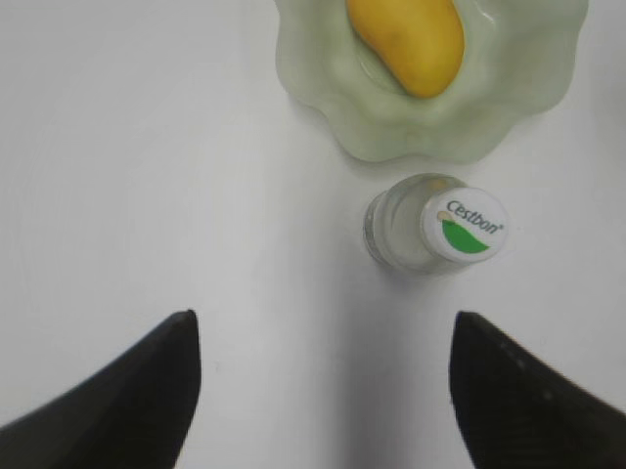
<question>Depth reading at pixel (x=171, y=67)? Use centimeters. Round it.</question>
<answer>37 centimeters</answer>
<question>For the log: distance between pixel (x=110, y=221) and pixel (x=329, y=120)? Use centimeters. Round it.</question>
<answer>18 centimeters</answer>
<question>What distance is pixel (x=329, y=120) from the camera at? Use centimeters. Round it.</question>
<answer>33 centimeters</answer>
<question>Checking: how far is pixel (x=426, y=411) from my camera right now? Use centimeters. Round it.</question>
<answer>36 centimeters</answer>
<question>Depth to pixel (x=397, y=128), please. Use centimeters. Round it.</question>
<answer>35 centimeters</answer>
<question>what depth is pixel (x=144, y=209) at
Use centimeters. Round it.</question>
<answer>36 centimeters</answer>
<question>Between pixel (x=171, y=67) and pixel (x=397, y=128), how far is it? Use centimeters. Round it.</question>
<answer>18 centimeters</answer>
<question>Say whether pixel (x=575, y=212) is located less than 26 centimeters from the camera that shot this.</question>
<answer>no</answer>
